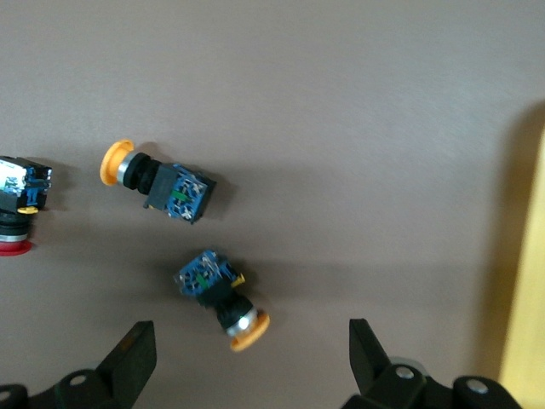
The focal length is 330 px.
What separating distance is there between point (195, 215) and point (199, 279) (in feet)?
0.162

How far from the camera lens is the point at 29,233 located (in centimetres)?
29.2

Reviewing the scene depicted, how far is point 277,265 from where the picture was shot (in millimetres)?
272

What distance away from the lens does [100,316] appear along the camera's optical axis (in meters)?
0.296

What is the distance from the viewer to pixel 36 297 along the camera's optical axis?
30.1cm

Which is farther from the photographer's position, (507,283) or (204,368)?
(204,368)

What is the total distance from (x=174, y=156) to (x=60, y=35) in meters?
0.133

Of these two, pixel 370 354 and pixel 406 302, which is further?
pixel 406 302

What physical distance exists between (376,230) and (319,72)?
12.9 cm

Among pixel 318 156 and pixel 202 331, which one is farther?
pixel 202 331

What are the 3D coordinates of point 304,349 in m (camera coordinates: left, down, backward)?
(-0.025, 0.122, -0.279)

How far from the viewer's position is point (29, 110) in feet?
0.903

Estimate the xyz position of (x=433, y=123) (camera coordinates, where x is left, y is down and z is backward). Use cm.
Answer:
(-11.8, -6.0, -24.2)

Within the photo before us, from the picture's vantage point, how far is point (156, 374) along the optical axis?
298 mm

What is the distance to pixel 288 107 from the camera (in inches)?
9.93

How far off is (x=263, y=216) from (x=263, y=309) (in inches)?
3.14

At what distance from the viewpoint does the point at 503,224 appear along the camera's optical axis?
245 mm

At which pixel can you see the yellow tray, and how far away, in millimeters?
(524, 281), 222 millimeters
